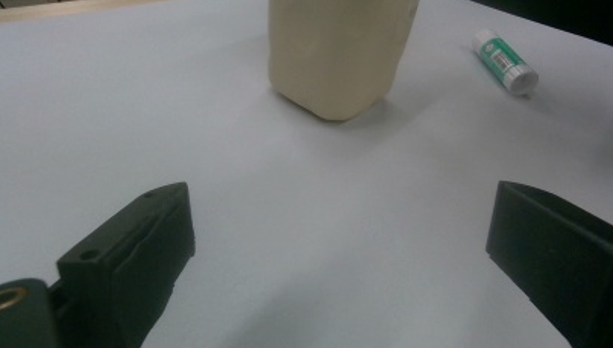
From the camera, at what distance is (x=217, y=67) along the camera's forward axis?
0.932 ft

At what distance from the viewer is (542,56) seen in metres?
0.384

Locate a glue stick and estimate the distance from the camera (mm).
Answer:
(504, 61), 318 mm

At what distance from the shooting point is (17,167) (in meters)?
0.184

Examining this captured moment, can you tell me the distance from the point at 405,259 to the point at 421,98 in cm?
16.6

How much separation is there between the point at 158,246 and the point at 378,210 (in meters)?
0.140

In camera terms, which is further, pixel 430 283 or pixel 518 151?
pixel 518 151

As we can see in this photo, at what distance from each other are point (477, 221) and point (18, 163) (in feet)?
0.871

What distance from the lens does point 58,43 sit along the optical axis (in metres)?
0.285

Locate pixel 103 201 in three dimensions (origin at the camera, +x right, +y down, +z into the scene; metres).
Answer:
(-0.107, 0.015, 0.174)

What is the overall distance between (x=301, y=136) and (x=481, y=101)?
177 mm

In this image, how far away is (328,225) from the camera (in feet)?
0.587

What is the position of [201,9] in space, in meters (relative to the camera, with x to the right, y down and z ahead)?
(-0.118, -0.184, 0.368)

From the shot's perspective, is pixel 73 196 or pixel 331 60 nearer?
pixel 73 196

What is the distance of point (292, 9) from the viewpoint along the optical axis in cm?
20.0

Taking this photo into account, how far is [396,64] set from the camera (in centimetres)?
24.6

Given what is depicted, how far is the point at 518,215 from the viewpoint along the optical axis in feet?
0.275

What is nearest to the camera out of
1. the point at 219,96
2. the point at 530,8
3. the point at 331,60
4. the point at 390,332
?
the point at 390,332
